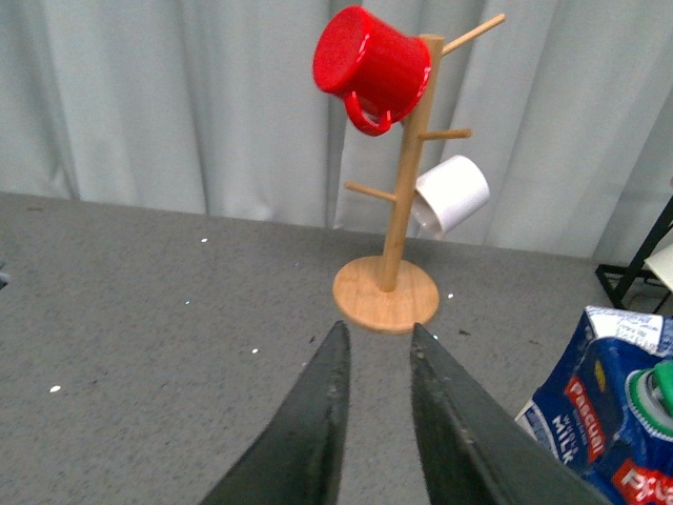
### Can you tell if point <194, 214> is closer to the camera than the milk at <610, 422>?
No.

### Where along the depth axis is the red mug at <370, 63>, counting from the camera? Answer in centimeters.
30.8 centimeters.

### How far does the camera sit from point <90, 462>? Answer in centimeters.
33.7 centimeters.

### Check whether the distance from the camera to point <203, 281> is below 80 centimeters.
Yes.

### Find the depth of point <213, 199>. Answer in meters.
0.641 meters.

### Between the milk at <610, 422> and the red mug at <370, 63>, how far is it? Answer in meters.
0.269 meters.

